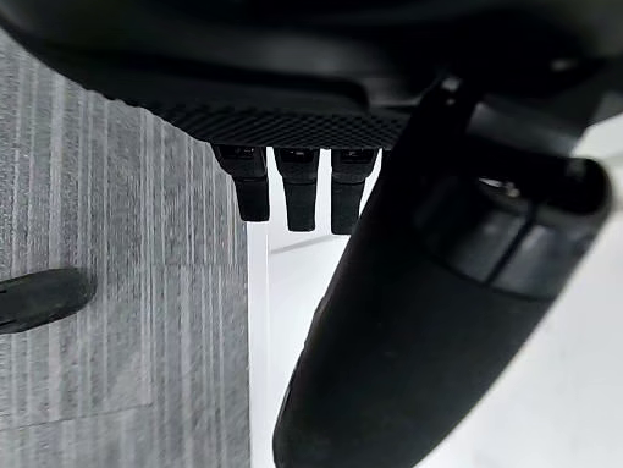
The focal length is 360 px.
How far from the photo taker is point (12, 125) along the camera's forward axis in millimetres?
523

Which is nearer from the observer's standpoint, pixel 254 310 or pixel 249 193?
pixel 249 193

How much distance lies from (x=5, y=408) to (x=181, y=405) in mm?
215

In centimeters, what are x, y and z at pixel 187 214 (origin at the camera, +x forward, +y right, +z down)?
(61.0, -20.0, -3.2)

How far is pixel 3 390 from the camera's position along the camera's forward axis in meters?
0.48

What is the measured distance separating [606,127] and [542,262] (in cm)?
17.9

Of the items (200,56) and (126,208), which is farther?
(126,208)

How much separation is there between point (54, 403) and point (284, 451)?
586 millimetres

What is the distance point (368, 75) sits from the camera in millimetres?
50

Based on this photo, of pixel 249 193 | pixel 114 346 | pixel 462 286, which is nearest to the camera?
pixel 462 286

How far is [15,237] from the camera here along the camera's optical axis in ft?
1.67

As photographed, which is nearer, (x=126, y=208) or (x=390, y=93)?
(x=390, y=93)

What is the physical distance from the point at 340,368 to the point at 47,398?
1.991 ft

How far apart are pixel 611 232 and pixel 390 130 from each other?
0.518 ft

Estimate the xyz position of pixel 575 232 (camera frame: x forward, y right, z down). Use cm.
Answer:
(4.1, 3.0, 0.0)

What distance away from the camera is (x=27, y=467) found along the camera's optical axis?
477 mm

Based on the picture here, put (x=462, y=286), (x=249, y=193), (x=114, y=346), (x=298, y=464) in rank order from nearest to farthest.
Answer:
(x=462, y=286)
(x=298, y=464)
(x=249, y=193)
(x=114, y=346)

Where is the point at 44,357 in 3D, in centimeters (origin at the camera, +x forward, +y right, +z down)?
(50.4, -35.7, 16.6)

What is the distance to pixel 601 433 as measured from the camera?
163 mm

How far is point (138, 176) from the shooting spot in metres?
0.58

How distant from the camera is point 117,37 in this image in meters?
0.05

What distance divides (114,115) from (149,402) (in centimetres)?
43.4

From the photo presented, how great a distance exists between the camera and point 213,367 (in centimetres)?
59.4
